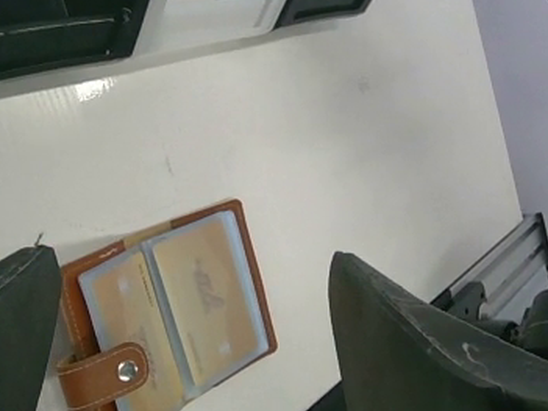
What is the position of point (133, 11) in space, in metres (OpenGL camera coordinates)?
(-0.068, 0.093, -0.286)

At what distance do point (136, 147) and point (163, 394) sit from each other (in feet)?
0.451

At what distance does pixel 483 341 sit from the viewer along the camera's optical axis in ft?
0.306

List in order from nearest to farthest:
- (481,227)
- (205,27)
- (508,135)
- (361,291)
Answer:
(361,291)
(205,27)
(481,227)
(508,135)

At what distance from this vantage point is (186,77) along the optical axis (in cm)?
38.0

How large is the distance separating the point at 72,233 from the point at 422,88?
41.2 centimetres

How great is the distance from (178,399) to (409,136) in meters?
0.346

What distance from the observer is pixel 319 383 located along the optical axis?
0.447m

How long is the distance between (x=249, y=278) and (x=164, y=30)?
16.5cm

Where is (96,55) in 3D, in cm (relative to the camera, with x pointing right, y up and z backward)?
(-8.8, 7.4, -29.2)

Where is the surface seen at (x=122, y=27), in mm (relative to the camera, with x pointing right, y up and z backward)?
(-74, 86, -288)

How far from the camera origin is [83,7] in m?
0.301

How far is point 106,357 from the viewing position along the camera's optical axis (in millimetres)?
264

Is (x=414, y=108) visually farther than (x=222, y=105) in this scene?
Yes

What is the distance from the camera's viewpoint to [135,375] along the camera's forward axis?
0.272 metres

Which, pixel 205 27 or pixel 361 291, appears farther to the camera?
pixel 205 27

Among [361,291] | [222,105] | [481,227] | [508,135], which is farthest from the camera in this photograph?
[508,135]

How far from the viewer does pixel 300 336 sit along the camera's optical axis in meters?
0.435

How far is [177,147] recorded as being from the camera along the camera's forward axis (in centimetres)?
36.8

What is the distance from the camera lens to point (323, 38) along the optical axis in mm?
495

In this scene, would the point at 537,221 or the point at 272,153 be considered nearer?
the point at 272,153

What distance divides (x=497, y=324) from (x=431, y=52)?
273 mm

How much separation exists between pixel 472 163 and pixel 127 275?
470 millimetres
